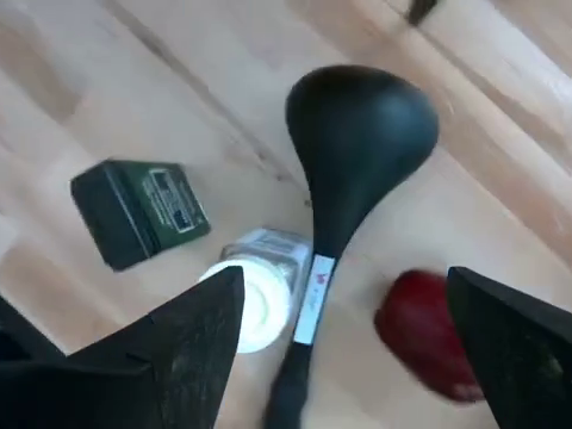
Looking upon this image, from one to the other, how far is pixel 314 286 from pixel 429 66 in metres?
0.17

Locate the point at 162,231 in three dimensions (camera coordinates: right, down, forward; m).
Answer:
(-0.070, 0.010, 0.224)

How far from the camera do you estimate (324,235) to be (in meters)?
0.24

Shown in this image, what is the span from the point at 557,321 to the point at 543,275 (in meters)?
0.23

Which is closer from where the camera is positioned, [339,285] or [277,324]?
[277,324]

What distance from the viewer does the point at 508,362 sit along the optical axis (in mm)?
76

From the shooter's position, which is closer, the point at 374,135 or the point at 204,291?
the point at 204,291

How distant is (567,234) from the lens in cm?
24.8

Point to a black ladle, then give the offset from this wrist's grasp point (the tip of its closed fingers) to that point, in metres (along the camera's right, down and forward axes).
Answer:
(358, 119), offset (0.023, -0.073, 0.109)

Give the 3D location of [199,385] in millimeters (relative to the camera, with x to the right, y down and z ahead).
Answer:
(-17, 34, 77)

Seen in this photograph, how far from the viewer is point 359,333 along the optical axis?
279 mm

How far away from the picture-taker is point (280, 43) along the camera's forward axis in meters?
0.27

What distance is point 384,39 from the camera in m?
0.26

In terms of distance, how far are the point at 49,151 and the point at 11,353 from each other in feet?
0.55

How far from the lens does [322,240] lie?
0.779 feet

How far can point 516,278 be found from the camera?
257 millimetres

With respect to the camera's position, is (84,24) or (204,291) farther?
(84,24)

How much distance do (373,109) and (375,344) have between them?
16.8 centimetres
